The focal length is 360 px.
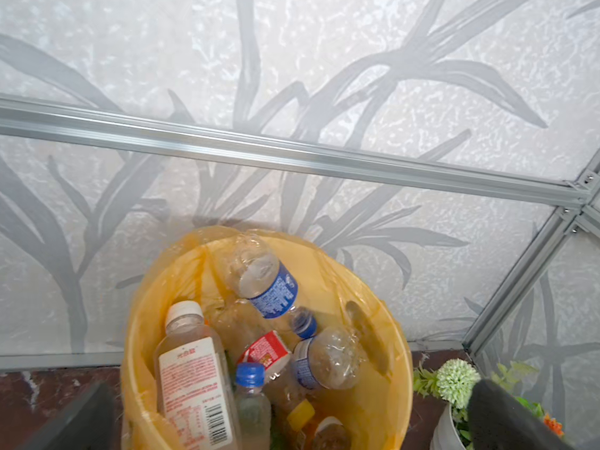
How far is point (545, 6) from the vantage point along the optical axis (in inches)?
17.55

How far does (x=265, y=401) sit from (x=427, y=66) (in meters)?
0.42

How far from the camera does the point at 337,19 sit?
0.40 metres

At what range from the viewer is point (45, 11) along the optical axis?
0.33 m

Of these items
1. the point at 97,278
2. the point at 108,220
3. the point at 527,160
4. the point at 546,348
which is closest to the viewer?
the point at 108,220

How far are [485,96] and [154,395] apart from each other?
525 millimetres

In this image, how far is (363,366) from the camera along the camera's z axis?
1.394ft

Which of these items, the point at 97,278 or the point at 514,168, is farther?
the point at 514,168

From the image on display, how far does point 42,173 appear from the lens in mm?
420

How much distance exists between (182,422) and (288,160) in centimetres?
29.1

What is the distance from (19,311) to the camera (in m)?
0.53

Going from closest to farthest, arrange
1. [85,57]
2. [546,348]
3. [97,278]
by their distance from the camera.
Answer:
1. [85,57]
2. [97,278]
3. [546,348]

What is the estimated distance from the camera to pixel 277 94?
433 mm

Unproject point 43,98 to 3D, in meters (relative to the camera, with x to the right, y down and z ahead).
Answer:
(-0.279, -0.129, 0.373)

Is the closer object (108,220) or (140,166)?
(140,166)

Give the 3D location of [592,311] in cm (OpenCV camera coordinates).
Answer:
(50.5, 13.7, 64.2)

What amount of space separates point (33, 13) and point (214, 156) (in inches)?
8.56

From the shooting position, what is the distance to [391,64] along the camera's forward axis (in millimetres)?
443

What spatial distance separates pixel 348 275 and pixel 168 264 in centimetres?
20.6

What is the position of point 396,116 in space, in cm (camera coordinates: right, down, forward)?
(13.2, -14.1, 48.9)

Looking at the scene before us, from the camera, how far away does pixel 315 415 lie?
43.2 cm

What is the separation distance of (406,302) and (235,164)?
46.1 centimetres

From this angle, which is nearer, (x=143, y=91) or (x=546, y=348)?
(x=143, y=91)
